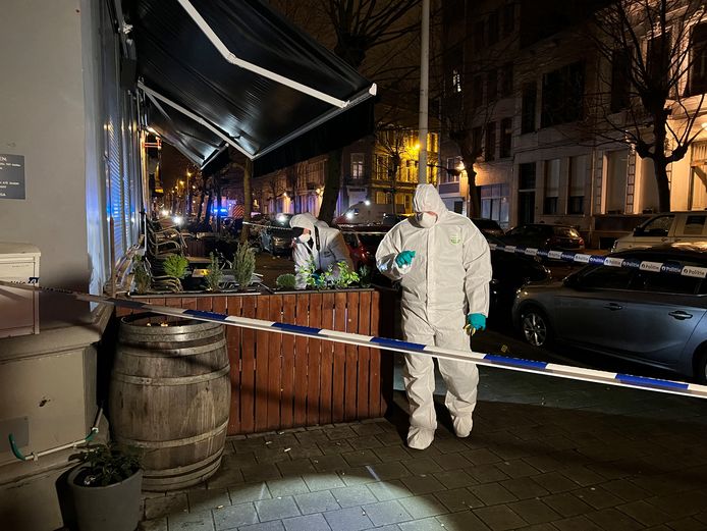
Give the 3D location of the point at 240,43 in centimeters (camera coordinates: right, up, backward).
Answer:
(-96, 188, -459)

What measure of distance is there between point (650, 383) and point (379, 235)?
11472mm

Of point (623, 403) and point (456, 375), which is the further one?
point (623, 403)

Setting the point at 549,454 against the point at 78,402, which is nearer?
the point at 78,402

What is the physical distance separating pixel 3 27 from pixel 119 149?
3234mm

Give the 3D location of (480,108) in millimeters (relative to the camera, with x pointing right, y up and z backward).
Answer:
(7798, 9646, -33250)

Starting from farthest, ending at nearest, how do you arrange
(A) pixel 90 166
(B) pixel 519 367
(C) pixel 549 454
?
(C) pixel 549 454
(A) pixel 90 166
(B) pixel 519 367

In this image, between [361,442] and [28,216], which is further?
[361,442]

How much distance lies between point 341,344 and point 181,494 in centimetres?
166

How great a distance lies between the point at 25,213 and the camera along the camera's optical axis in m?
3.08

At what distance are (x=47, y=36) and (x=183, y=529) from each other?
291cm

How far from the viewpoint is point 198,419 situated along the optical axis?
3.42 m

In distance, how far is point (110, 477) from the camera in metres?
2.86

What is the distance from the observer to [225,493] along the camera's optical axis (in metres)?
3.46

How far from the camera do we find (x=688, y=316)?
5.57 metres

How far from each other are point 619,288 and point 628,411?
72.3 inches

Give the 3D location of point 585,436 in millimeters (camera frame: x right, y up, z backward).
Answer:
(1934, -1428, -4512)

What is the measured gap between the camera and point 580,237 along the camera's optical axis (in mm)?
21172

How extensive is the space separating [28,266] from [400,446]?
9.42ft

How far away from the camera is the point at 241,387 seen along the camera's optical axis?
4.22 m

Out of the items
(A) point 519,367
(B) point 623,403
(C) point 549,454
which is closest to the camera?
(A) point 519,367

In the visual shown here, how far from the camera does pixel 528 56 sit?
29.6 m

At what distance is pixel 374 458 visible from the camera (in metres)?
4.03
